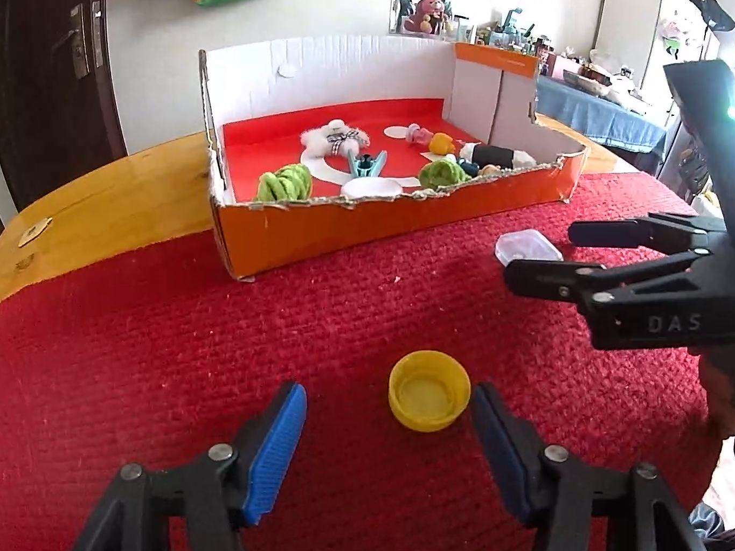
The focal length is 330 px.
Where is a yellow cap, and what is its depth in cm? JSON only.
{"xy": [428, 386], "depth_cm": 12.6}
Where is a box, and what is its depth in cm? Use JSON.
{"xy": [263, 92], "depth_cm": 25.5}
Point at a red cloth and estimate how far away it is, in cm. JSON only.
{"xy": [143, 354], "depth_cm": 12.5}
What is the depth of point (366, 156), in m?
0.240
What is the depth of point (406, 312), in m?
0.156
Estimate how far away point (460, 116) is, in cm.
33.9
